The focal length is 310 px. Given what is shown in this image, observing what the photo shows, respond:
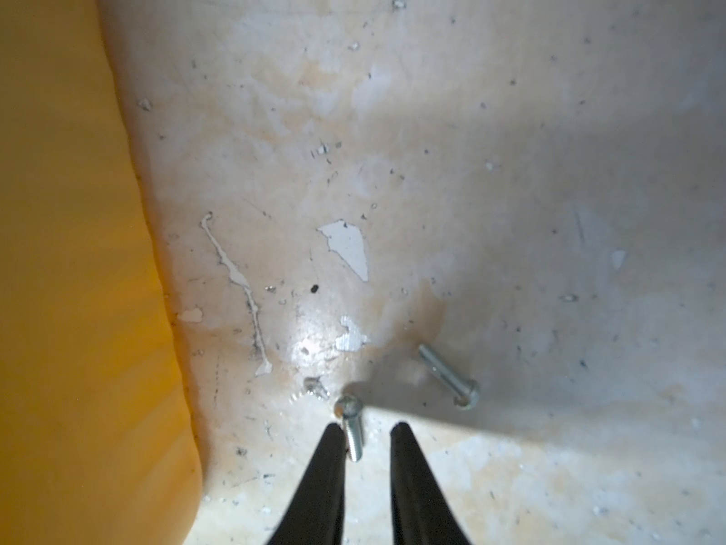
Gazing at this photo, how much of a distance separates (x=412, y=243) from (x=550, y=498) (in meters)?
0.097

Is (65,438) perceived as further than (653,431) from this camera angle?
No

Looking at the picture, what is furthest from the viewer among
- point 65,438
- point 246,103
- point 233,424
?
point 233,424

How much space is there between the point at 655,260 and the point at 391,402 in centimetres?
8.6

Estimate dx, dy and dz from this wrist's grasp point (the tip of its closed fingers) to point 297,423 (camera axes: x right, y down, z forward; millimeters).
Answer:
(-25, 2, 18)

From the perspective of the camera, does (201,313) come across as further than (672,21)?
Yes

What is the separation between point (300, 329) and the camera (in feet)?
0.340

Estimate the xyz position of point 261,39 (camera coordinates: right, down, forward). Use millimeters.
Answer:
(-29, -61, 84)

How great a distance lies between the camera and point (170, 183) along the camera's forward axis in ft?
0.315

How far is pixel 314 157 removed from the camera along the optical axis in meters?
0.090

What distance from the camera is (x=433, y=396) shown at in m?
0.105

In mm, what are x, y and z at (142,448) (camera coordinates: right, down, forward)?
(-66, 49, 88)

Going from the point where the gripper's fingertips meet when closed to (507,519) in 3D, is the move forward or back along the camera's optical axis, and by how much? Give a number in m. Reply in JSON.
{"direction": "forward", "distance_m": 0.018}

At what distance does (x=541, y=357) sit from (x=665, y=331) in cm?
3.4

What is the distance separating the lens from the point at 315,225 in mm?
95

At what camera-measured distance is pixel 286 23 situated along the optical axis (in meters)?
0.083

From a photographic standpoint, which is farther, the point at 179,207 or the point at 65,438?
the point at 179,207

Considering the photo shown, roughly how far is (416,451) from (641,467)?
8.1cm

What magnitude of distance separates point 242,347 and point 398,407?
0.058m

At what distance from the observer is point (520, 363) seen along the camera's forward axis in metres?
0.099

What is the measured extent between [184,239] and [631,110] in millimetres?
133

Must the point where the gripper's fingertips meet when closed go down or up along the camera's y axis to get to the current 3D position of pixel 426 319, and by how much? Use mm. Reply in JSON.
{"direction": "up", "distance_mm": 36}

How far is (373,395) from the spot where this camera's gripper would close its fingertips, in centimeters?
1.6

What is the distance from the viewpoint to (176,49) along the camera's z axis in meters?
0.087

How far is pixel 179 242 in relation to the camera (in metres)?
0.101

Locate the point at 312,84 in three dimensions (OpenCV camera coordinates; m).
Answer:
(-0.015, -0.050, 0.086)

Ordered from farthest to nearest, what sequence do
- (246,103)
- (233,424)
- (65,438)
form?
1. (233,424)
2. (246,103)
3. (65,438)
